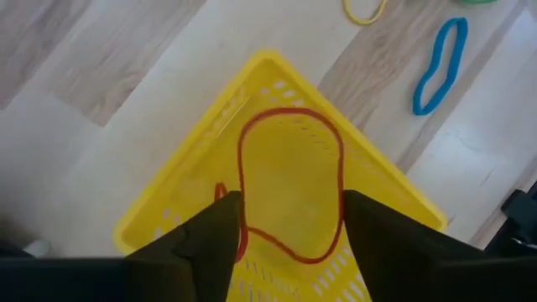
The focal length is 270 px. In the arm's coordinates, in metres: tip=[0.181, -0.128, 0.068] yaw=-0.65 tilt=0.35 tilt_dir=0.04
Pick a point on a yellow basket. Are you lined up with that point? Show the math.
Yellow basket: at (291, 179)
Going straight down, the gripper lands at: (254, 167)
Error right in the image ≈ 0.026 m
Error up in the image ≈ -0.010 m
Image right, in the arm's axes = (cos(yaw), sin(yaw)) = (cos(-0.65), sin(-0.65)) = (0.796, -0.605)
Image up, in the arm's axes = (-sin(yaw), cos(yaw)) = (0.605, 0.796)
Move = error right * image right + error up * image up = 0.026 * (0.796, -0.605) + (-0.010) * (0.605, 0.796) = (0.015, -0.024) m
Target = tip + move = (0.181, -0.128) + (0.015, -0.024) = (0.196, -0.152) m
Distance to move = sqrt(0.015^2 + (-0.024)^2) = 0.028 m
Lined up (within 0.02 m)? 0.028 >= 0.02, so no
